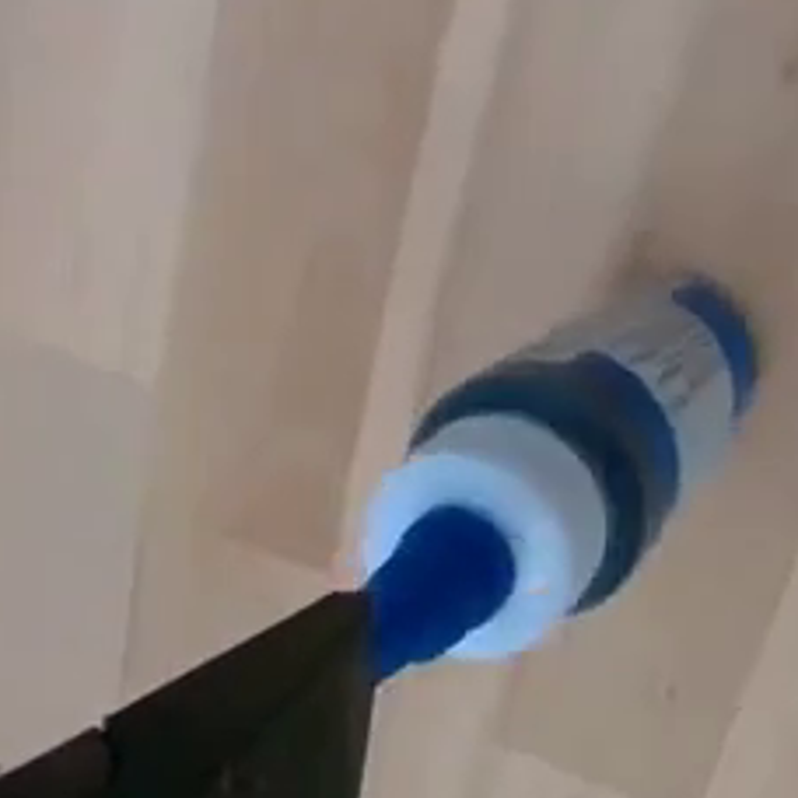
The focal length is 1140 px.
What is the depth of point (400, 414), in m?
0.234
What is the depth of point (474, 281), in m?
0.222
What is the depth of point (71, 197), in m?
0.239
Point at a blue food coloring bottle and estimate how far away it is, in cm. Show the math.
Pixel: (568, 467)
Opposite edges: (484, 368), (618, 590)
Apparent span = √((618 - 484)² + (590 - 368)²) = 259 px
Real span ≈ 3.4 cm
Depth = focal length · real span / apparent span = 1140 · 3.4 / 259 = 15.0 cm
